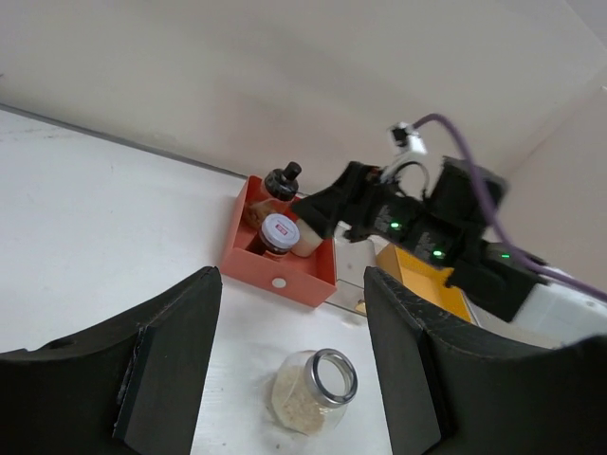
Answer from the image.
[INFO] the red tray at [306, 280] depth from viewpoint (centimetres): 58.5
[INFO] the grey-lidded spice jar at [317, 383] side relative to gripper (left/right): right
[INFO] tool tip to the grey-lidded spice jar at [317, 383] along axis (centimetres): 5.2
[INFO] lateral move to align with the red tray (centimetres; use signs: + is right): 0.8
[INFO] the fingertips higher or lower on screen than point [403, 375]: higher
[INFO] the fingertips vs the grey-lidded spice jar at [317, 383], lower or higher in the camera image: higher
